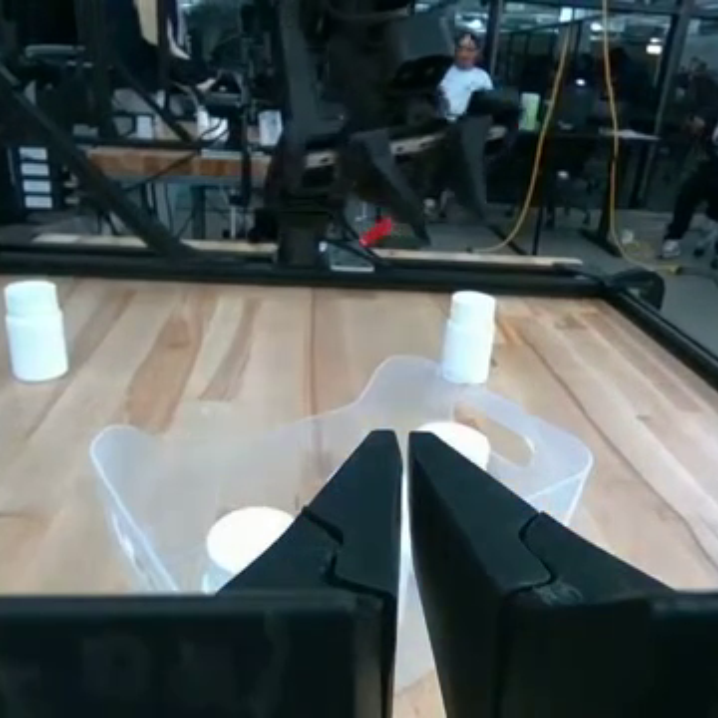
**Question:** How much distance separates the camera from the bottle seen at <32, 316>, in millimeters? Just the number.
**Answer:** 484

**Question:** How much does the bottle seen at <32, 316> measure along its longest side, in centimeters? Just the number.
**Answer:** 7.5

